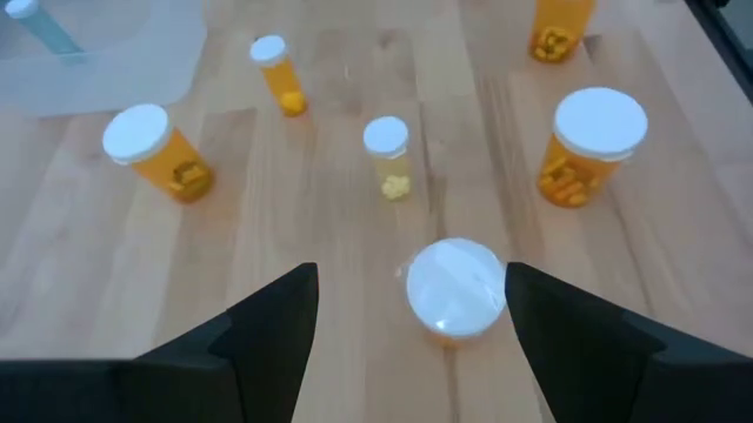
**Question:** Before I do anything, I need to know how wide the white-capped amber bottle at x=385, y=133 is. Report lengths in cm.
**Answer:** 2.2 cm.

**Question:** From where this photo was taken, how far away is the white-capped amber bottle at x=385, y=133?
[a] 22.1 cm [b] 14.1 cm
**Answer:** a

